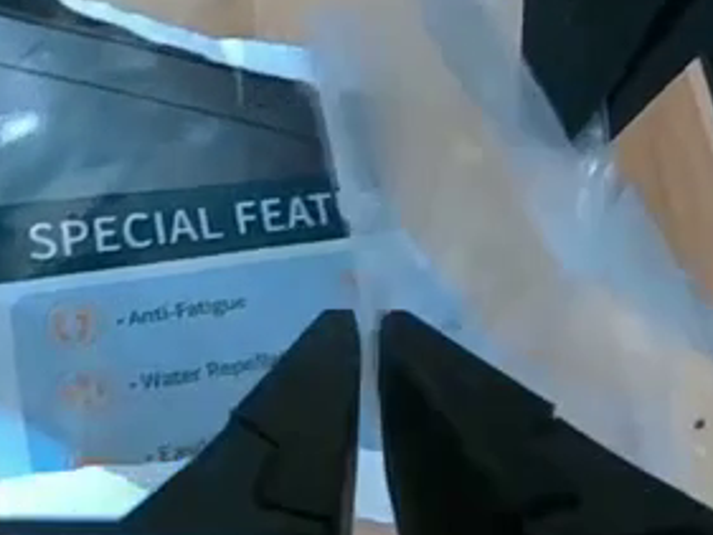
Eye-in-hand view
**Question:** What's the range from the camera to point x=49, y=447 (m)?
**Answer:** 0.150 metres

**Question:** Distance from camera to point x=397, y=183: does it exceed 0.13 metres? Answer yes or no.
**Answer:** yes

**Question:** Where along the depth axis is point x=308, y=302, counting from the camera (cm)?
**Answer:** 17.9 centimetres

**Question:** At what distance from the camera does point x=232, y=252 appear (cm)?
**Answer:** 17.8 centimetres

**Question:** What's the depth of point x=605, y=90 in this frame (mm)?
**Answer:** 133 millimetres

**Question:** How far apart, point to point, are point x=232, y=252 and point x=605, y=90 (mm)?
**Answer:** 84 millimetres

